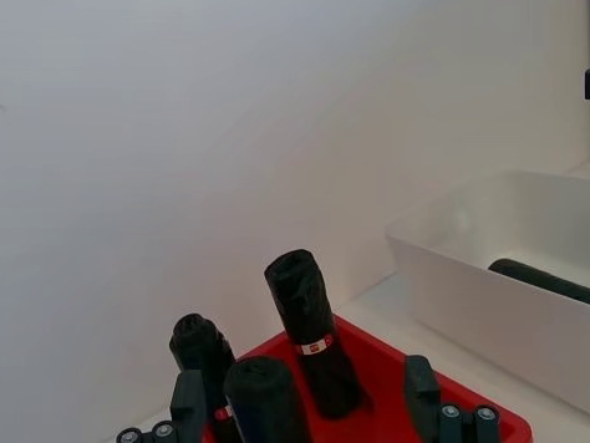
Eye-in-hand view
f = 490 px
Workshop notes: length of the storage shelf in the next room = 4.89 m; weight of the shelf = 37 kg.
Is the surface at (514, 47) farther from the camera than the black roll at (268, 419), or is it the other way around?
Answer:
It's the surface at (514, 47).
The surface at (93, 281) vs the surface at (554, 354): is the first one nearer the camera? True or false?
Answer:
False.
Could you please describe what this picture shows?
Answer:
Black cylindrical rolls stand in a red tray next to a white bin holding another dark cylindrical object, all in front of a pale wall, with dark gripper fingers visible at the bottom.
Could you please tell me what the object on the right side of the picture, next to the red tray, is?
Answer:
A white bin
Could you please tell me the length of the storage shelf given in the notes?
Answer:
4.89 m
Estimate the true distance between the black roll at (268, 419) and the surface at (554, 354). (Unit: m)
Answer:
Approximately 0.241 m.
